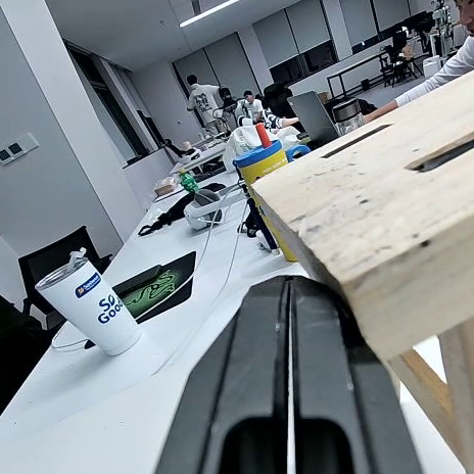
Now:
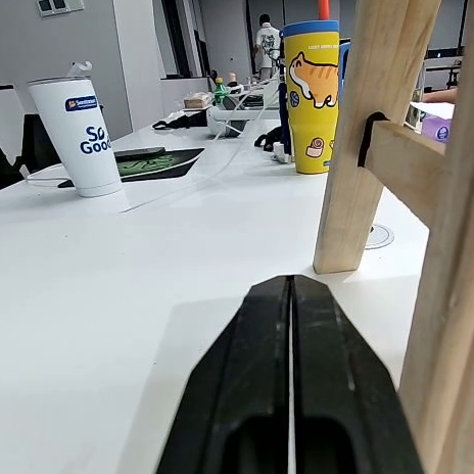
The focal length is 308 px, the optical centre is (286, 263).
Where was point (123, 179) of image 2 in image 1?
[138, 320]
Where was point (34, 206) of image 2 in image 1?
[75, 384]
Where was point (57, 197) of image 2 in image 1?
[89, 363]
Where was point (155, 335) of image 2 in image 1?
out of view
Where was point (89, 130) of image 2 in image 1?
[101, 303]
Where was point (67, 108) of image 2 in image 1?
[78, 295]
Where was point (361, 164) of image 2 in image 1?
hidden
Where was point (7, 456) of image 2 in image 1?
out of view
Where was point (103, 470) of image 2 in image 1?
out of view
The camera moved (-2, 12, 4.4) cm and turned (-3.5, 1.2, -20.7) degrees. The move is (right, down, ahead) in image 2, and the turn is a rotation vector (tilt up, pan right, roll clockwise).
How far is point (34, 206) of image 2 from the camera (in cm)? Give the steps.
Match in image 1: (75, 384)
Lens distortion: small
Corrected for the turn = (75, 384) rotated by (3.5, -1.2, 20.7) degrees = (43, 282)
Shift in y = 282 - 206 = 76 px
Pixels from centre = 282 - 263 = 19 px
Depth = (focal length * move down - pixels from centre * move ahead) / shift = (308 * 12 - 19 * 4.4) / 76 = (3696 - 83.6) / 76 = 3612.4 / 76 = 47.5 cm
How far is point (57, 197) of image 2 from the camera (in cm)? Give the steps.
Match in image 1: (89, 363)
Lens distortion: small
Corrected for the turn = (89, 363) rotated by (3.5, -1.2, 20.7) degrees = (63, 267)
Shift in y = 267 - 197 = 70 px
Pixels from centre = 267 - 263 = 4 px
Depth = (focal length * move down - pixels from centre * move ahead) / shift = (308 * 12 - 4 * 4.4) / 70 = (3696 - 17.6) / 70 = 3678.4 / 70 = 52.5 cm
